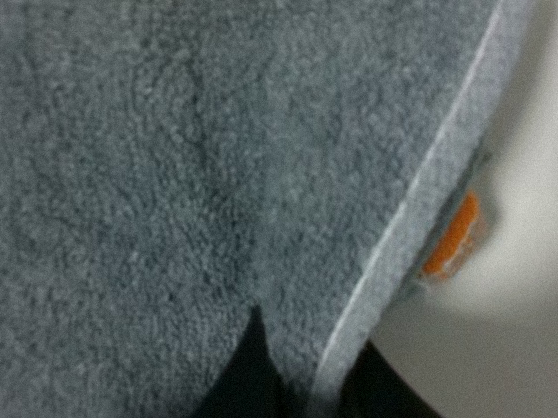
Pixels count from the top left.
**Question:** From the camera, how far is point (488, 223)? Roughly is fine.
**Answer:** 5 inches from the camera.

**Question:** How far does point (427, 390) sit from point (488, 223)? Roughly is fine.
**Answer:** Around 2 inches, point to point.

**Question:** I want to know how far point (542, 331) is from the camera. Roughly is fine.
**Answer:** Close to 5 inches.

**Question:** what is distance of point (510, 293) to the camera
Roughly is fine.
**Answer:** 5 inches from the camera.

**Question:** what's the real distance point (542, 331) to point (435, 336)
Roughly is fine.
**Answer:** approx 1 inch

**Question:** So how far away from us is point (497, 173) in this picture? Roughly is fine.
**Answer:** 5 inches from the camera.

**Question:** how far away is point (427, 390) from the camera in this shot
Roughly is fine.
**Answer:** Depth: 5 inches.

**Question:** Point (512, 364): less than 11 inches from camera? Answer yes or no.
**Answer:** Yes

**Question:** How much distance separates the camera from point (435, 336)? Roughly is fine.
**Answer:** Around 5 inches.

